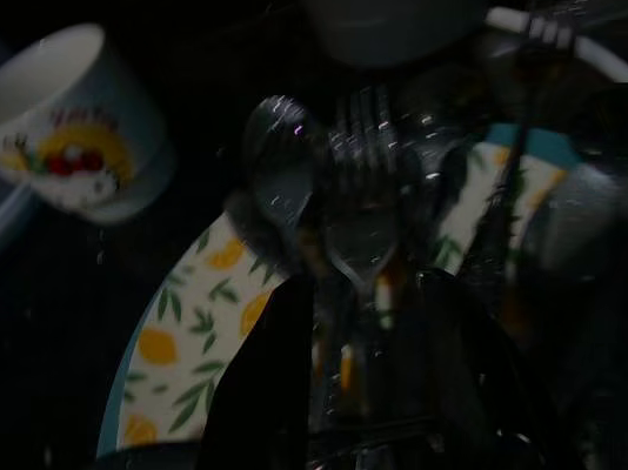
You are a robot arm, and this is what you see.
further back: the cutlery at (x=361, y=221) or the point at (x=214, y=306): point at (x=214, y=306)
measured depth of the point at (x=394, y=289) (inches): 5.7
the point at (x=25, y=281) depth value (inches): 11.2
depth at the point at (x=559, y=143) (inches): 6.8
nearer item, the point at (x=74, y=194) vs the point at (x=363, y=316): point at (x=363, y=316)
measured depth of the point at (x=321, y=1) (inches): 10.7
